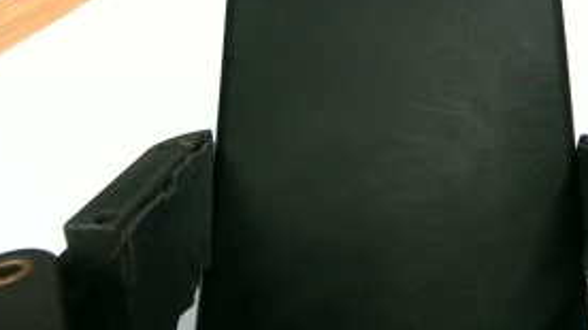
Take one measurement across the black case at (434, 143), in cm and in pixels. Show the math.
Real size ~ 6.6 cm
Endpoints: (219, 142), (571, 144)
Size in pixels = sqrt((571 - 219)**2 + (144 - 142)**2) = 352 px
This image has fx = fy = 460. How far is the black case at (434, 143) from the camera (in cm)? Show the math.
Distance from the camera = focal length * real size / size in pixels = 460 * 6.6 / 352 = 8.6 cm
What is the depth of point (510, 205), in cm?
8.3
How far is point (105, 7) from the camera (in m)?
0.32
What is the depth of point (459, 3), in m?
0.10
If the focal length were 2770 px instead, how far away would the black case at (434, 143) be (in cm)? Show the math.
Distance from the camera = focal length * real size / size in pixels = 2770 * 6.6 / 352 = 51.9 cm
